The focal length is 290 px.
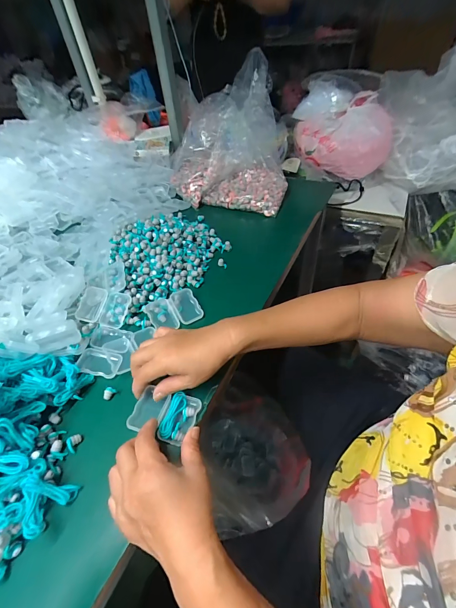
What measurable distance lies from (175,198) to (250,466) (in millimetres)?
761

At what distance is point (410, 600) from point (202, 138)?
2.828 feet

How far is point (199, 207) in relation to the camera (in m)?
0.70

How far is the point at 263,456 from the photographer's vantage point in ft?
2.79

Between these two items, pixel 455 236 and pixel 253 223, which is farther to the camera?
pixel 455 236

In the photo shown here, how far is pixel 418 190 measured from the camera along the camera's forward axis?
2.623 ft

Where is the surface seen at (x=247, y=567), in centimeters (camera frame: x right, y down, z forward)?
(2.7, 36.1, 39.9)

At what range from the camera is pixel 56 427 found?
348mm

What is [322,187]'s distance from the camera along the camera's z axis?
0.77 m

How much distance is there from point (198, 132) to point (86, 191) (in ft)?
1.06

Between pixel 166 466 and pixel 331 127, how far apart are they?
2.768 feet

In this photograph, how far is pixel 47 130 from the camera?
0.77 metres

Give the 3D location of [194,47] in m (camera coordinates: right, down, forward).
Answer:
(-0.139, -1.074, 1.218)

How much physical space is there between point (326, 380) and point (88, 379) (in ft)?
1.36

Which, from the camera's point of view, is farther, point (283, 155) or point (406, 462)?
point (283, 155)

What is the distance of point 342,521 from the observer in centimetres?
32.7

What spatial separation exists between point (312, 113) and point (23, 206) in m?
0.76

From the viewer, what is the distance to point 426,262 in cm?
89.7

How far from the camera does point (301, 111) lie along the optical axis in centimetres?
81.1

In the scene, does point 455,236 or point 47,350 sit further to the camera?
point 455,236

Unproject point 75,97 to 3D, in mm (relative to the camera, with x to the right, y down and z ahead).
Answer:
(-532, -720, 1015)

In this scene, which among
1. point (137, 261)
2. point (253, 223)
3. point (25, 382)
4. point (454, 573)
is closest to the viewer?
point (454, 573)

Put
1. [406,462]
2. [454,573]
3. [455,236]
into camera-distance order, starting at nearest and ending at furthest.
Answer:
[454,573], [406,462], [455,236]
